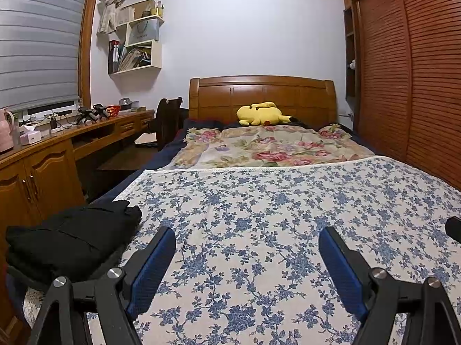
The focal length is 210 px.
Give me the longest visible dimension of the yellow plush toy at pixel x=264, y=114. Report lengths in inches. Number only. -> 14.9
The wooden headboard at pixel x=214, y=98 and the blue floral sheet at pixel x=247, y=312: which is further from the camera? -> wooden headboard
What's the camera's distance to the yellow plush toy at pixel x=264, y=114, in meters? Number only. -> 1.740
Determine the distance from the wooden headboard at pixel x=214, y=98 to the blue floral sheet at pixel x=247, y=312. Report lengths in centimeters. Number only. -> 185.1
